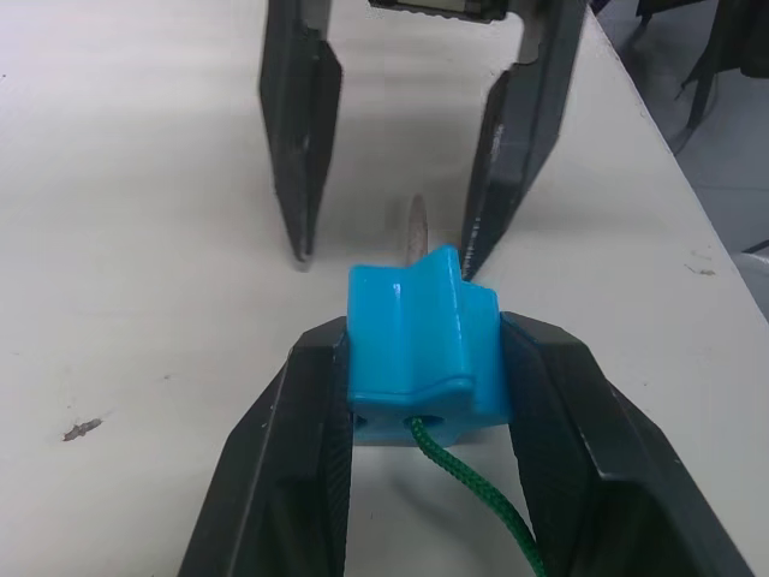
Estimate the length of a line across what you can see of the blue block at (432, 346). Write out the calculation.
Real span ≈ 2.9 cm
Endpoints: (351, 356), (500, 339)
Span in the image = √((500 − 351)² + (356 − 339)²) = 150 px
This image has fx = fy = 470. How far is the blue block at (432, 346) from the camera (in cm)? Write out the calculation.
Depth = focal length × real span / span in the image = 470 × 2.9 / 150 = 9.1 cm
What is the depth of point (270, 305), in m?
0.11
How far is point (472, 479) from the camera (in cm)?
8.2
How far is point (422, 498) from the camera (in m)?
0.09
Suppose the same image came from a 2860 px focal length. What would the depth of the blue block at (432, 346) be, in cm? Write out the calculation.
Depth = focal length × real span / span in the image = 2860 × 2.9 / 150 = 55.3 cm
